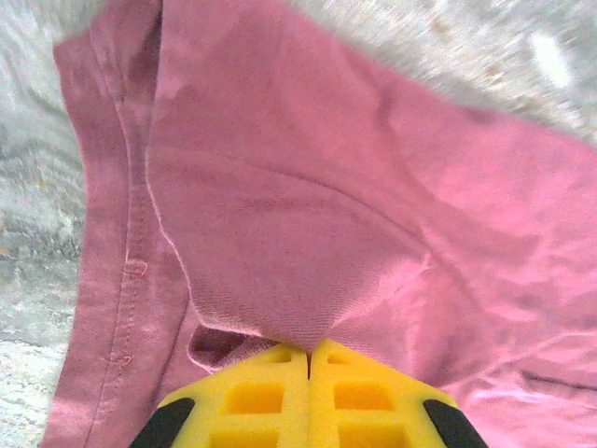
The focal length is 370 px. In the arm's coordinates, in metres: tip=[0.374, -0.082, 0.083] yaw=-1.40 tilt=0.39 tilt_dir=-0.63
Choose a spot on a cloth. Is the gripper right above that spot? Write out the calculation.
Cloth: at (286, 191)
Where the gripper would land: (264, 280)
Gap right in the picture ≈ 0.008 m
Gap up in the picture ≈ 0.038 m
Picture right, in the arm's axes = (cos(yaw), sin(yaw)) = (cos(-1.40), sin(-1.40)) = (0.170, -0.985)
Picture up, in the arm's axes = (-sin(yaw), cos(yaw)) = (0.985, 0.170)
Move = gap right × picture right + gap up × picture up = 0.008 × (0.170, -0.985) + 0.038 × (0.985, 0.170) = (0.039, -0.001) m
Target = tip + move = (0.374, -0.082) + (0.039, -0.001) = (0.413, -0.083) m
Length of the move = √(0.039² + (-0.001)²) = 0.039 m
Lined up (within 0.02 m)? 0.039 ≥ 0.02, so no
